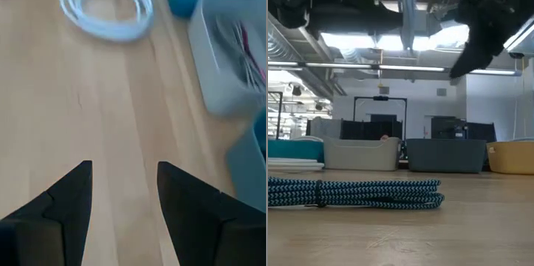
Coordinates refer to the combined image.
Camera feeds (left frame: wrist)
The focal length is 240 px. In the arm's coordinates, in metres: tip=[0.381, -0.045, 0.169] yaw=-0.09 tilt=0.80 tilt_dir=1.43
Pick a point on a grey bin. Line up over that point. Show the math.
Grey bin: pixel (263, 52)
Where the gripper would land: (104, 215)
Offset right in the image ≈ 0.257 m
Offset up in the image ≈ 0.253 m
Image right, in the arm's axes = (cos(yaw), sin(yaw)) = (cos(-0.09), sin(-0.09)) = (0.996, -0.090)
Image up, in the arm's axes = (-sin(yaw), cos(yaw)) = (0.090, 0.996)
Move = offset right × image right + offset up × image up = 0.257 × (0.996, -0.090) + 0.253 × (0.090, 0.996) = (0.279, 0.229) m
New position = tip + move = (0.381, -0.045) + (0.279, 0.229) = (0.660, 0.184) m
Distance to move = √(0.279² + 0.229²) = 0.361 m
Lined up already (within 0.02 m)? 0.361 ≥ 0.02, so no
